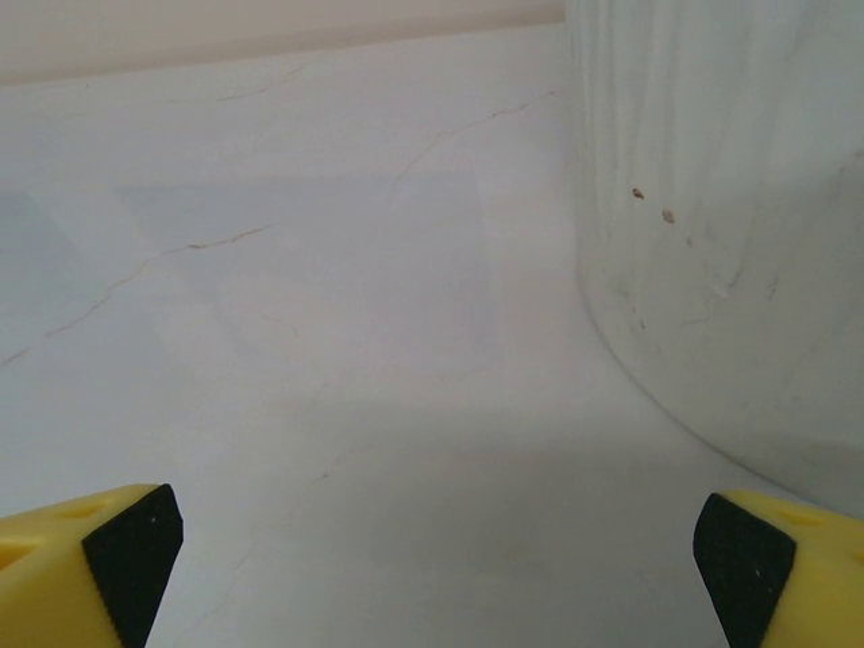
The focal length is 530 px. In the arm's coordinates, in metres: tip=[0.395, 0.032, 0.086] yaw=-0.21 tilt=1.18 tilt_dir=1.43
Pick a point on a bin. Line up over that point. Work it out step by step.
Bin: at (716, 243)
Going straight down, the gripper lands at: (477, 611)
Offset right in the picture ≈ 0.057 m
Offset up in the picture ≈ 0.041 m
Picture right, in the arm's axes = (cos(yaw), sin(yaw)) = (cos(-0.21), sin(-0.21)) = (0.978, -0.208)
Picture up, in the arm's axes = (-sin(yaw), cos(yaw)) = (0.208, 0.978)
Move = offset right · picture right + offset up · picture up = 0.057 · (0.978, -0.208) + 0.041 · (0.208, 0.978) = (0.064, 0.028) m
Goal = tip + move = (0.395, 0.032) + (0.064, 0.028) = (0.459, 0.060) m
Distance to move = √(0.064² + 0.028²) = 0.070 m
Lined up before the move (within 0.02 m)? 0.070 ≥ 0.02, so no
